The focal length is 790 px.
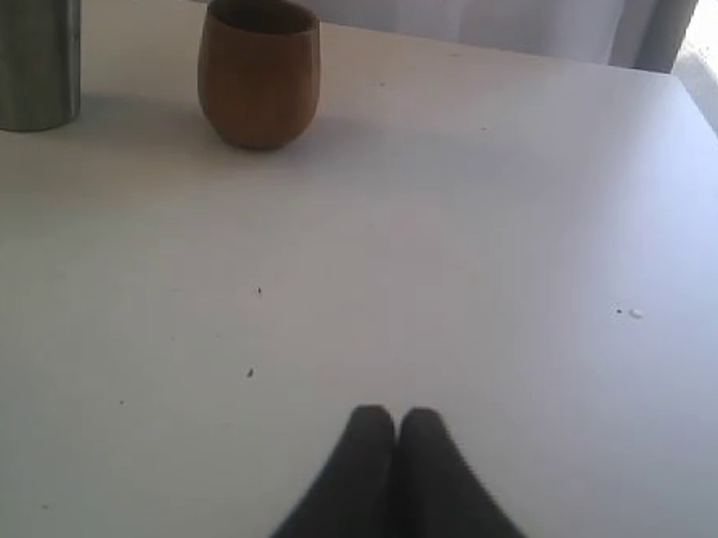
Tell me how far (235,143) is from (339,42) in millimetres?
217

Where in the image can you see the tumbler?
[13, 23]

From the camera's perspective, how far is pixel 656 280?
44.0 cm

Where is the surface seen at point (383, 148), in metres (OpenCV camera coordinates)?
(0.016, -0.081, 0.529)

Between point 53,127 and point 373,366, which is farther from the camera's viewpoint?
point 53,127

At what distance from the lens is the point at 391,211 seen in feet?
1.529

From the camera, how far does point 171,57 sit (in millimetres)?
604

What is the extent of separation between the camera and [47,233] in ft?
1.332

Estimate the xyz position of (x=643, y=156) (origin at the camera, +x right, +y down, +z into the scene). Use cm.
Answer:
(20.6, -8.1, 56.9)

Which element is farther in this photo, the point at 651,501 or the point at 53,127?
the point at 53,127

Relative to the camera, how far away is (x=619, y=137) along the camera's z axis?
59.0 cm

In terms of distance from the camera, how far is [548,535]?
0.291 metres

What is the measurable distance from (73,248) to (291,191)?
128 millimetres

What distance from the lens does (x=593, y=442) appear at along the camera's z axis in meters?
0.333

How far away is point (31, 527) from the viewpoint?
0.271 metres

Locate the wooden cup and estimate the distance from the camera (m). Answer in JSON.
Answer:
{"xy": [259, 71], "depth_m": 0.461}

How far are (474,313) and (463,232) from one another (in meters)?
0.076

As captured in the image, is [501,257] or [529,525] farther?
[501,257]

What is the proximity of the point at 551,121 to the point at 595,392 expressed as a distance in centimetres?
29.7
